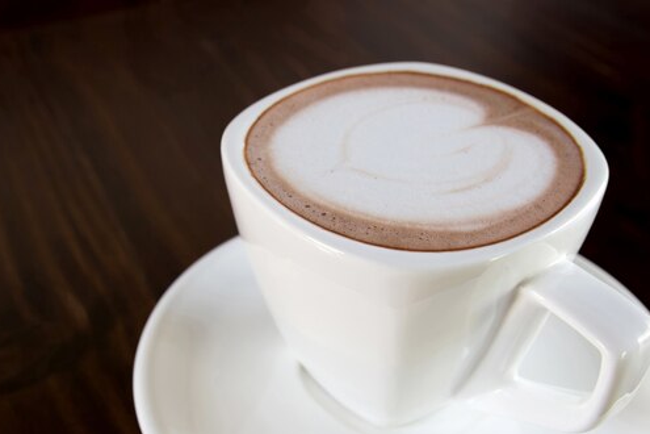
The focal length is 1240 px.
distance from camera to the cup rim at pixel (412,257)?
[A] 67 millimeters
[B] 278 millimeters
[C] 33 millimeters
[D] 136 millimeters
Answer: [B] 278 millimeters
How far from the cup rim at pixel (412,257) is the coffee cup at pixel (431,245) in millimeters?
Answer: 8 millimeters.
I'm wondering how far the white ceramic cup at pixel (439,300) is from the cup handle at pixel (587,320).
[A] 160 millimeters
[B] 73 millimeters
[C] 15 millimeters
[D] 33 millimeters
Answer: [D] 33 millimeters
How far away from the viewer does the white ceramic cup at pixel (439,300) sit?
[A] 796 millimeters
[B] 169 millimeters
[C] 475 millimeters
[D] 283 millimeters
Answer: [D] 283 millimeters
